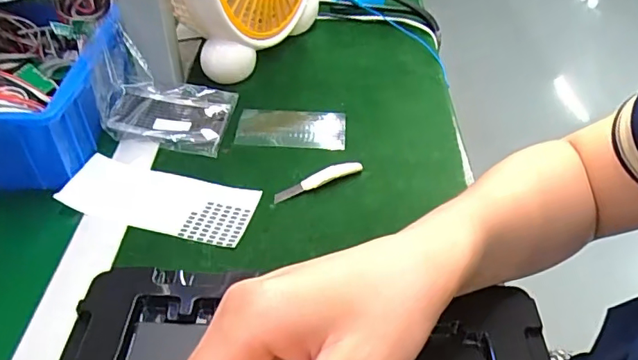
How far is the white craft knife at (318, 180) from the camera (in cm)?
46.7
